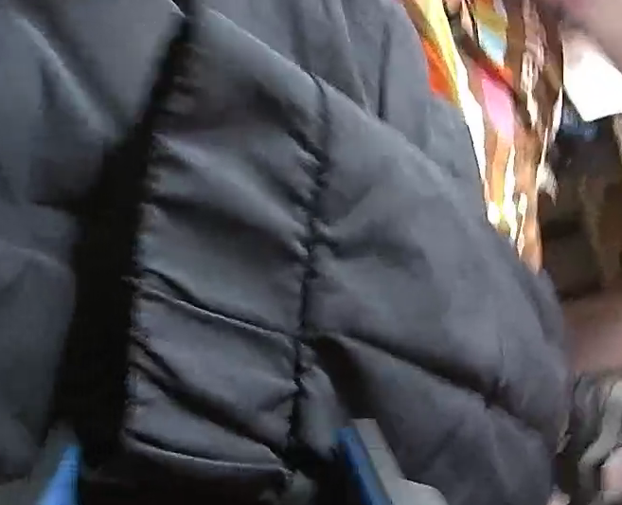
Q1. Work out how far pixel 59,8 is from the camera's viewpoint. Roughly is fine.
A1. 0.12 m

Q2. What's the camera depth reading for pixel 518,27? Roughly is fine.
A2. 1.04 m

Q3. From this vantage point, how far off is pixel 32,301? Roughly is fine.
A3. 0.10 m

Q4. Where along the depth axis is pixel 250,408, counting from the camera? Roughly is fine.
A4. 0.10 m

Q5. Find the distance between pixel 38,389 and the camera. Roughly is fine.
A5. 0.10 m

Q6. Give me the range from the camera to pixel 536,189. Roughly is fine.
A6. 1.05 m

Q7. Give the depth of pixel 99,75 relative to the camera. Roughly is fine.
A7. 0.13 m

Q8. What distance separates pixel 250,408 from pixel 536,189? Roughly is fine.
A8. 1.06 m

